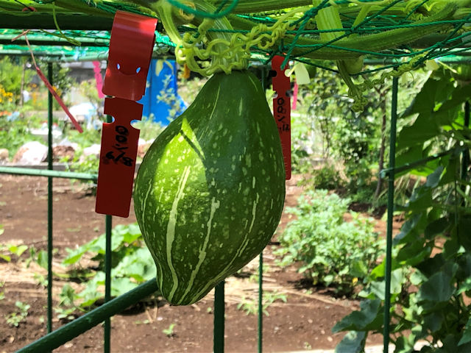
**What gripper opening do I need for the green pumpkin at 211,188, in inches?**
4.4 inches.

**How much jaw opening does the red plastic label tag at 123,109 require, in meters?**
0.029 meters.

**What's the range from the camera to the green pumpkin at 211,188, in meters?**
0.678 meters.

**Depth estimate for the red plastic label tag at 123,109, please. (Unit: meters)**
0.736 meters.

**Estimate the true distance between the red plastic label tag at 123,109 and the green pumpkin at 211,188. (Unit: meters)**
0.112 meters.

